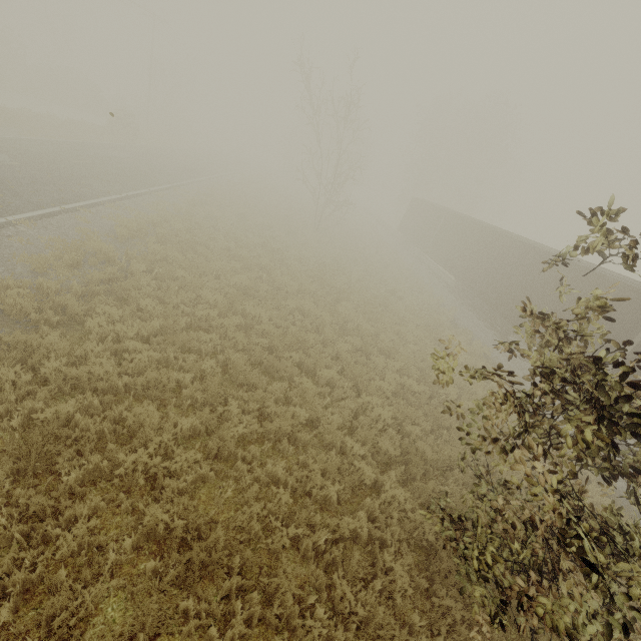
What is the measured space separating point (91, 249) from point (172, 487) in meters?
8.73

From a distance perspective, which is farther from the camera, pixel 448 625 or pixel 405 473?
pixel 405 473

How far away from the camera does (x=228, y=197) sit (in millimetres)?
24172

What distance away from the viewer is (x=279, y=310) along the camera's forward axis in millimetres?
11164

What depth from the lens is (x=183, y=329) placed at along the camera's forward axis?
28.5 ft

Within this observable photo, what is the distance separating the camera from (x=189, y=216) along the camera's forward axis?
1535 centimetres

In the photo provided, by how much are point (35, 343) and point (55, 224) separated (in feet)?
23.6

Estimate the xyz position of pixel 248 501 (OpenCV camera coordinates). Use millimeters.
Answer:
(-1168, 2948, 5227)

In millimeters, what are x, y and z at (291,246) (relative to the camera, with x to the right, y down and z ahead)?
(-1689, -4357, 18969)

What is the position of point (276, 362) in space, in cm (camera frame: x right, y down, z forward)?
(-112, 106, 821)

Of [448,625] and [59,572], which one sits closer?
[59,572]

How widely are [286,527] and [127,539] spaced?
2339 millimetres

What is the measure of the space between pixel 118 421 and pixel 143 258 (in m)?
6.51

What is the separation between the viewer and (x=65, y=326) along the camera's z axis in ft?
23.9

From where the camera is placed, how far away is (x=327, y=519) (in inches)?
208

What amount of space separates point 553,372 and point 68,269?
1099cm

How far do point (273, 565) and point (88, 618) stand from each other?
2.25m

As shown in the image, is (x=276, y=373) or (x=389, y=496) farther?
(x=276, y=373)

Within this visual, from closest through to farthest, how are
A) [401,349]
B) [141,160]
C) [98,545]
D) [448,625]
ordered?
[98,545]
[448,625]
[401,349]
[141,160]

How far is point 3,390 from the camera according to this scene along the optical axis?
18.1ft

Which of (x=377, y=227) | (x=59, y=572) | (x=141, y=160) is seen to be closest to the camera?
(x=59, y=572)

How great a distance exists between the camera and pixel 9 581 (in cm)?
344
